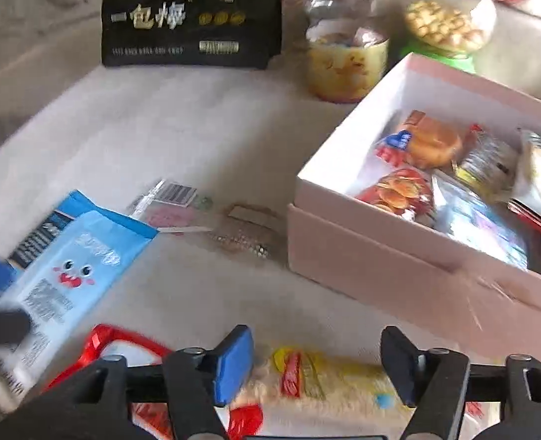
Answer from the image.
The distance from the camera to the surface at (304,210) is 6.8 in.
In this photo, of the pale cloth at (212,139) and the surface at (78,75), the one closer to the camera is the pale cloth at (212,139).
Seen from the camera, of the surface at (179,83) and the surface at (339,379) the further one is the surface at (179,83).
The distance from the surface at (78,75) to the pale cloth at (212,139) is 19.7 in.
